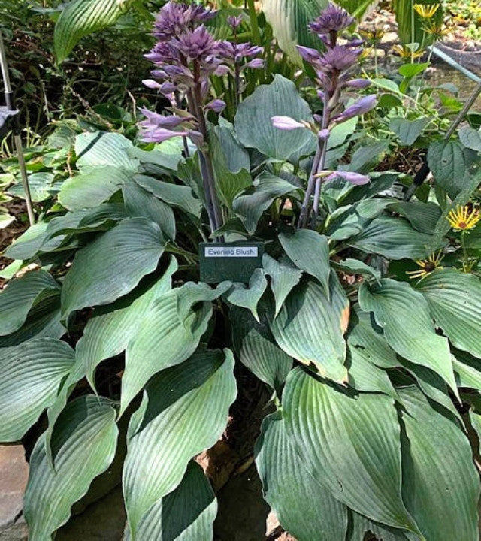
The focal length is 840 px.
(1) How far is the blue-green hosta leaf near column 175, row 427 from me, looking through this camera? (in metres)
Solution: 1.053 m.
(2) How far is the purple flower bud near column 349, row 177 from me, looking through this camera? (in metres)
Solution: 1.090 m.
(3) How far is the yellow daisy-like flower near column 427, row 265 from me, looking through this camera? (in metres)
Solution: 1.244 m.
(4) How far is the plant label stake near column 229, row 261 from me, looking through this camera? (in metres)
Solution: 1.159 m.
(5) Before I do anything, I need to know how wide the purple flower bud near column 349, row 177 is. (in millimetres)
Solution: It measures about 13 mm.
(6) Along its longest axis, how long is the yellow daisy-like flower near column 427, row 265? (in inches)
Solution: My estimate is 2.4 in.
